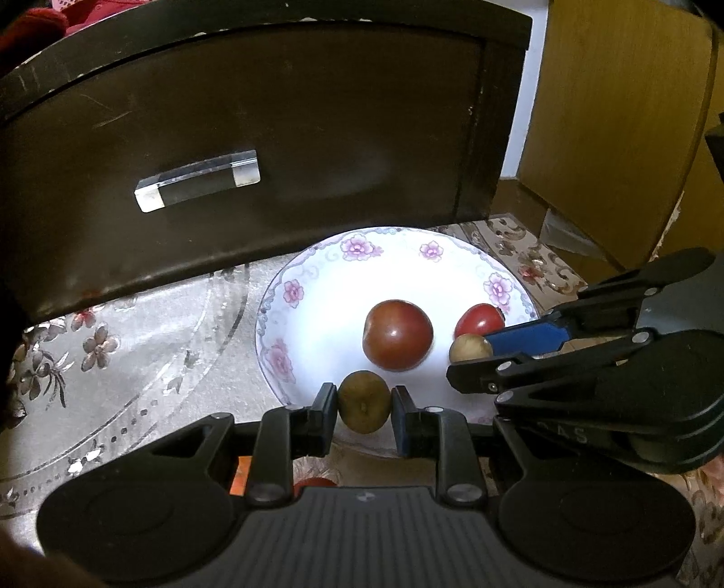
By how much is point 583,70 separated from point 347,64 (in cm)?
67.6

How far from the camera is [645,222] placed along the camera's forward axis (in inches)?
18.80

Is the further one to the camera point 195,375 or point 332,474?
point 195,375

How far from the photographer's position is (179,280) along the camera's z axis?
0.849ft

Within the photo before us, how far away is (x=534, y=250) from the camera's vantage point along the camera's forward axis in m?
0.30

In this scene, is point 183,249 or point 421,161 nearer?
point 183,249

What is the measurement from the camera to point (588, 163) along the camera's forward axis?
0.57m

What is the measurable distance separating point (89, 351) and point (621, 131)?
88.9 cm

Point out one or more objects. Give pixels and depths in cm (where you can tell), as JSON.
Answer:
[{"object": "white floral plate", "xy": [316, 307], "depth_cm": 23.8}, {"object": "large dark red tomato", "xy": [398, 334], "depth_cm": 18.8}, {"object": "flowered cloth", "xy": [113, 340], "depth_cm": 21.9}, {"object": "small brown-green round fruit", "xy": [364, 400], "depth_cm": 14.1}, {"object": "small bright red tomato", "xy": [478, 318], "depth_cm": 20.4}, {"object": "clear handle", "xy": [197, 180]}]

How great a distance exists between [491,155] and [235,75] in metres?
0.23

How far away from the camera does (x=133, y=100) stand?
14.7 centimetres

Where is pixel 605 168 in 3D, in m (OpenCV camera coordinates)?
(0.518, -0.312, 0.533)

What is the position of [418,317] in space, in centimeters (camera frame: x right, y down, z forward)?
(3.2, 0.2, 19.3)

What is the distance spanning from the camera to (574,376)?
94 millimetres

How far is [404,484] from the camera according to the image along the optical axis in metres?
0.17

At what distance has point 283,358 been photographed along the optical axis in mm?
197

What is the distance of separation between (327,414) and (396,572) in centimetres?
7.8
